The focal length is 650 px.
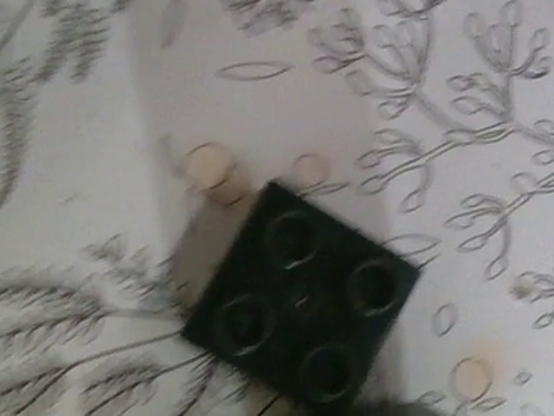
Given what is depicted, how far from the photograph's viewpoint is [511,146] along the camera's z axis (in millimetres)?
139

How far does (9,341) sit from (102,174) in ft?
0.116

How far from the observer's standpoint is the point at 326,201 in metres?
0.132

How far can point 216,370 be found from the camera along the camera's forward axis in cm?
12.6

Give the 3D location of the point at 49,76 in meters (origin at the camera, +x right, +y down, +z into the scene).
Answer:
(-0.043, -0.025, 0.128)

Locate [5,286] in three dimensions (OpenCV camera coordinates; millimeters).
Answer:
(-50, 15, 123)

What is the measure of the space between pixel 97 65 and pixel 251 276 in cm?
5.3

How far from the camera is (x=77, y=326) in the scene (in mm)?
123

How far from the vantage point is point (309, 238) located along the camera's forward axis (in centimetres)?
10.9

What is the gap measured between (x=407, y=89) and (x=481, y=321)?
0.168ft

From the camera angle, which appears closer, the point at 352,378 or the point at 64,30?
the point at 352,378

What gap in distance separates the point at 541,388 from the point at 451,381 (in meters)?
0.021

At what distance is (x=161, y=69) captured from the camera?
0.131 metres

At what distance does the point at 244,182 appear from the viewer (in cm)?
13.0

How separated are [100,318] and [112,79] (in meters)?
0.046

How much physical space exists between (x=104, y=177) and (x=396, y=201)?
0.191 feet

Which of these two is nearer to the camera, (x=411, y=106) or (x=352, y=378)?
(x=352, y=378)

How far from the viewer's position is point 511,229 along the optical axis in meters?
0.137

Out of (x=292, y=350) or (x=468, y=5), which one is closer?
(x=292, y=350)

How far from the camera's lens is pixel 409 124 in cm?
13.6

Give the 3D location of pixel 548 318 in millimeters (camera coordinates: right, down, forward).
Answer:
(59, 24, 135)
